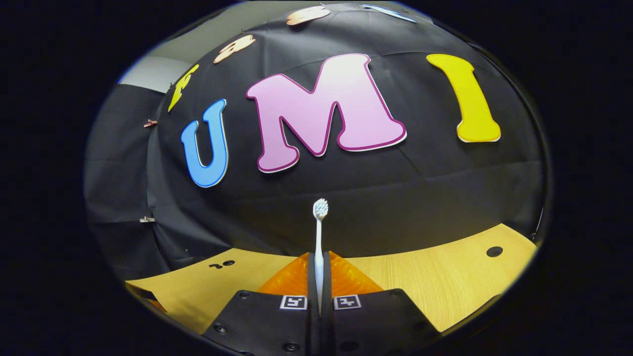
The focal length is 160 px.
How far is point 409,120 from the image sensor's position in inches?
10.70

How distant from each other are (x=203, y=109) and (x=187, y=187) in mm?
375

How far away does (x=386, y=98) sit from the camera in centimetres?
27.4

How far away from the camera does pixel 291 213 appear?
1.367ft

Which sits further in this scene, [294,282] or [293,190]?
[293,190]

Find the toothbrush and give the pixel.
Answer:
(319, 233)

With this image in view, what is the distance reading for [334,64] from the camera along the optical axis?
0.28m

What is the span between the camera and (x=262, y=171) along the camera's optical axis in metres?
0.40

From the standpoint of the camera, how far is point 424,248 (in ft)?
1.08

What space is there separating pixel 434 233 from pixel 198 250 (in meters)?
0.98

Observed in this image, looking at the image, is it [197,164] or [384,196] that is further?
[197,164]

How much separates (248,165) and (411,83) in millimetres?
484

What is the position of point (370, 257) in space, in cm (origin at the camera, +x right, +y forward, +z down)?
(15.4, 38.7, 24.1)

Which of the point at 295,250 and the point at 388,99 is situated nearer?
the point at 388,99

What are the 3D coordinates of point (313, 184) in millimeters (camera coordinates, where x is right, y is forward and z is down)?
(-7, 371, 6)

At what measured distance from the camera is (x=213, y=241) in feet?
1.99

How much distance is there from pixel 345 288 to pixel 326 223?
32.4 cm

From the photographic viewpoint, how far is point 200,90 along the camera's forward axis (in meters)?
0.42
